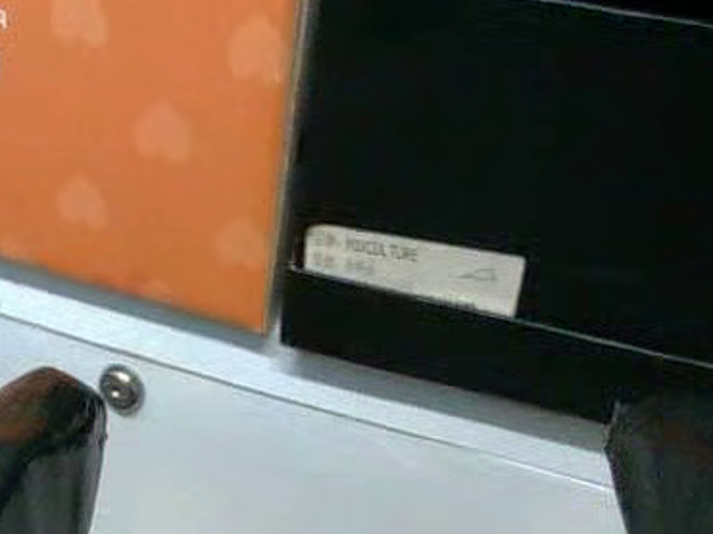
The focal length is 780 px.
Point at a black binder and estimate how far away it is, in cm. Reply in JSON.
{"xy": [602, 177], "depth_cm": 21.2}
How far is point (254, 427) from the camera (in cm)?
32.2
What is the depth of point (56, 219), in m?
0.294
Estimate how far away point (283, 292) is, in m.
0.271
